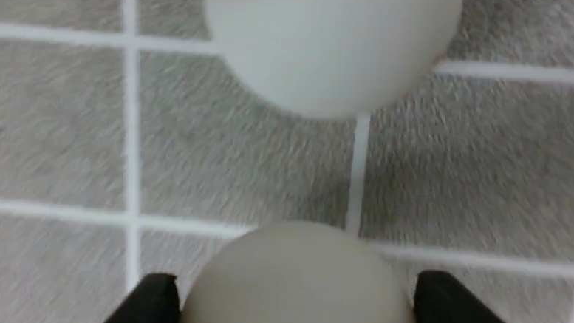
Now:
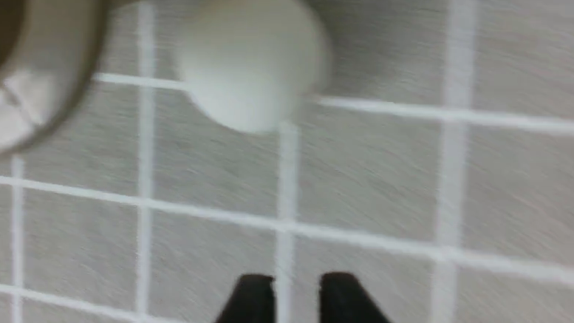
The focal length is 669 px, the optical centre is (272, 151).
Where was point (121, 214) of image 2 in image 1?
[95, 237]
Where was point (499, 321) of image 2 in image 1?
out of view
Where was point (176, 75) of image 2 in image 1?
[181, 29]
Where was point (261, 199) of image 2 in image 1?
[318, 210]
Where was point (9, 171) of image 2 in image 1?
out of view
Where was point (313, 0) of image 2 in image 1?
out of view
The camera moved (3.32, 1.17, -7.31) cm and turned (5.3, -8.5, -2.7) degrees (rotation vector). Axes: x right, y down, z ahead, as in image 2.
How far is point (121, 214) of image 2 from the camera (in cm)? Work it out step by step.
Match in image 1: (95, 237)
Lens distortion: small
Corrected for the turn = (95, 237) rotated by (-5.3, 8.5, 2.7) degrees = (191, 292)
Disparity in y = 292 - 214 = 78 px
Pixels from centre = 292 - 151 = 141 px
Depth = (focal length × move down - pixels from centre × move ahead) / disparity = (669 × 1.17 - 141 × (-7.31)) / 78 = (782.73 - (-1030.71)) / 78 = 1813.44 / 78 = 23.2 cm
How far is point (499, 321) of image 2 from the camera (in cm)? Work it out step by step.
Match in image 1: out of view, so can't triangulate
Depth by eye ≈ 19.4 cm
